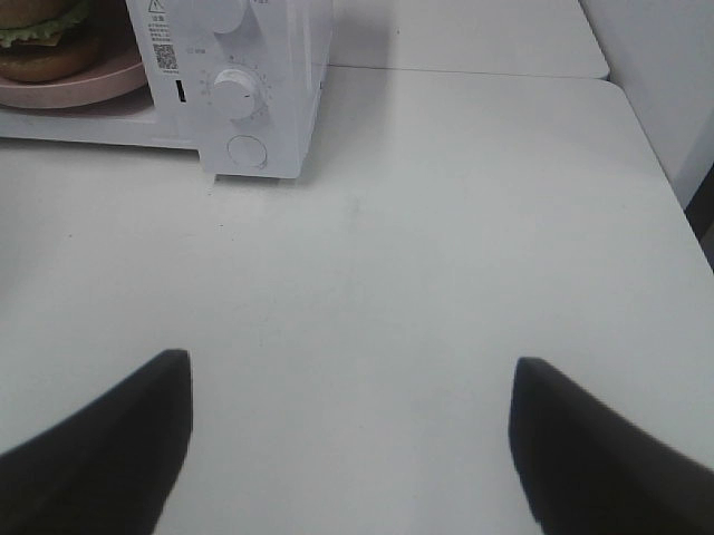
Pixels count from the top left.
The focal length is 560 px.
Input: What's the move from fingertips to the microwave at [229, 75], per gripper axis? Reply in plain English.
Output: 9.3 cm to the left, 4.3 cm up and 35.4 cm forward from the fingertips.
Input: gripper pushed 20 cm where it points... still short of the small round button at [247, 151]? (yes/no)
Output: Yes.
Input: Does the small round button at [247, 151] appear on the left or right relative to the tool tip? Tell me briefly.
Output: left
